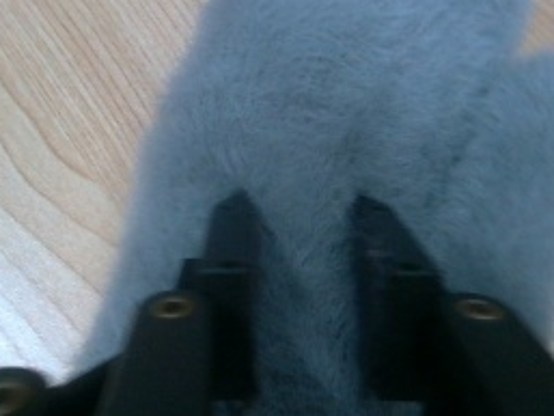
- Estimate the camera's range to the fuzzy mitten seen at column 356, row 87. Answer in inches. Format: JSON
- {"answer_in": 4.6}
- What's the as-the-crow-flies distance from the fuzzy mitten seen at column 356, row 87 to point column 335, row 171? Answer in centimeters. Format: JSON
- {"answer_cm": 2.4}
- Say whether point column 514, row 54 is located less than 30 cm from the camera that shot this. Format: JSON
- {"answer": true}
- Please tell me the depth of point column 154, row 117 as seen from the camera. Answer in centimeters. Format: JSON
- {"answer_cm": 12.2}
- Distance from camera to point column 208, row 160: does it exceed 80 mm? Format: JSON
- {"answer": true}
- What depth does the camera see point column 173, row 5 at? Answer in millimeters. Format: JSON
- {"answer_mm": 142}
